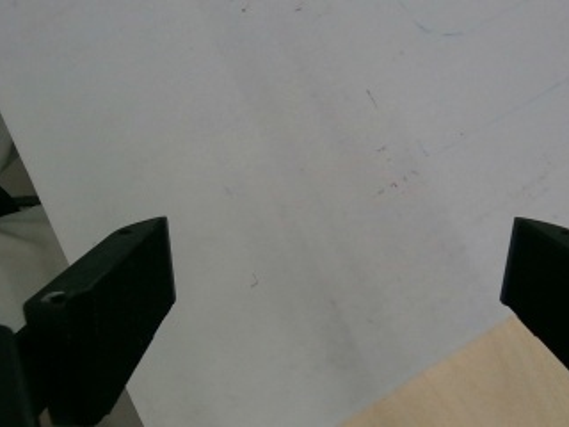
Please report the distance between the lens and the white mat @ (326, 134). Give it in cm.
Roughly 27.8 centimetres from the viewpoint.

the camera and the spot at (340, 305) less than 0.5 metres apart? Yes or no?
Yes

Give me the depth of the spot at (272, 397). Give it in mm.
Around 244 millimetres.

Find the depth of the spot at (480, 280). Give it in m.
The spot at (480, 280) sits about 0.261 metres away.

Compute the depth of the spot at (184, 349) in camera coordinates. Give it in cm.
Approximately 24.9 centimetres.

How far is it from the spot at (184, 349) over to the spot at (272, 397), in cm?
Looks like 6.4 centimetres.

